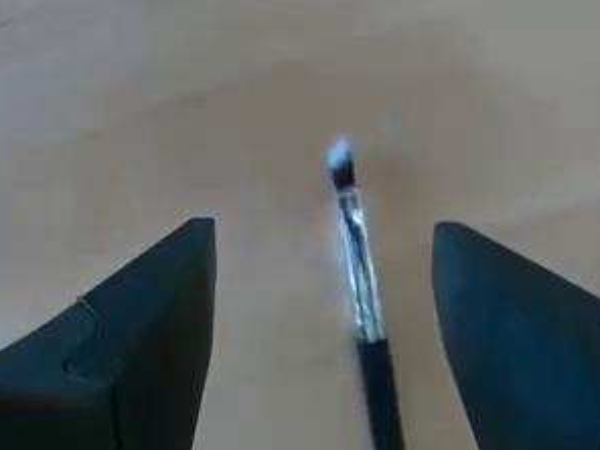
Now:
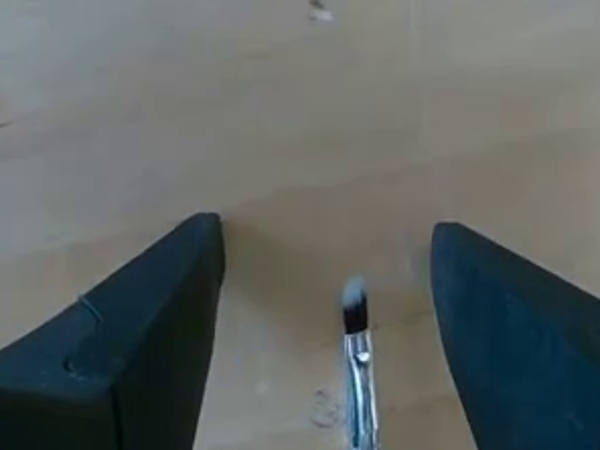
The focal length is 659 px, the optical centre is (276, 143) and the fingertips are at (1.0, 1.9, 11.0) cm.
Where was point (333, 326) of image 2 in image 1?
[324, 187]
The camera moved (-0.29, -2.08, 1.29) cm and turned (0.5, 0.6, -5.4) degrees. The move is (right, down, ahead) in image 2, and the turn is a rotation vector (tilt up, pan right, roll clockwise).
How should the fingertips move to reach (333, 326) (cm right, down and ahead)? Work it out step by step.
Match in image 1: (324, 187)
Lens distortion: small
With the camera's turn undone = (324, 187) rotated by (-0.5, -0.6, 5.4) degrees = (312, 197)
Shift in y = 197 - 326 = -129 px
Pixels from centre = 197 - 143 = 54 px
Depth = (focal length * move down - pixels from centre * move ahead) / shift = (659 * (-2.08) - 54 * 1.29) / (-129) = (-1370.72 - 69.66) / (-129) = -1440.38 / (-129) = 11.2 cm
Right of the camera = (x - centre x) * depth / focal length = (333 - 276) * 11.2 / 659 = 1.0 cm
Down from the camera = (y - centre y) * depth / focal length = (326 - 143) * 11.2 / 659 = 3.1 cm
Offset = (right, down, depth) - fingertips = (1.0, 3.1, 11.2) - (1.0, 1.9, 11.0) = (0.0, 1.2, 0.2) cm
Between the fingers? maybe
